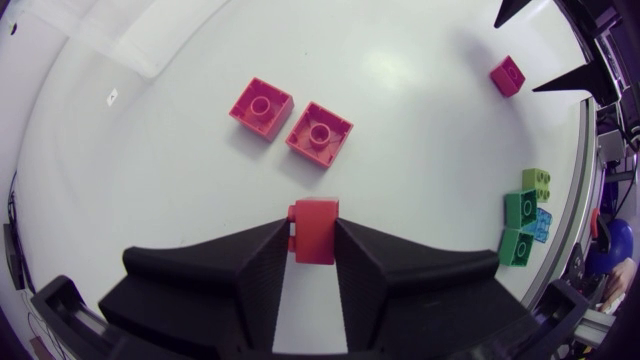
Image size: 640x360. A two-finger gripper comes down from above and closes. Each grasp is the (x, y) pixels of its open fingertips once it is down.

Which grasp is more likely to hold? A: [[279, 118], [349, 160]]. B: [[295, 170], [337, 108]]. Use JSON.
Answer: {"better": "B", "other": "blocked"}

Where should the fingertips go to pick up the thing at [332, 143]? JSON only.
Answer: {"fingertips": [[293, 170], [341, 110]]}

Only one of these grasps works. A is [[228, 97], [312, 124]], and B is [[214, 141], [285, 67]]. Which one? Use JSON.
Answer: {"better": "B", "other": "blocked"}

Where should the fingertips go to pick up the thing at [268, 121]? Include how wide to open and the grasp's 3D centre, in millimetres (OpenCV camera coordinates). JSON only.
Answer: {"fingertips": [[234, 137], [294, 88]], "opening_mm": 57, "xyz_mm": [-33, -37, 159]}

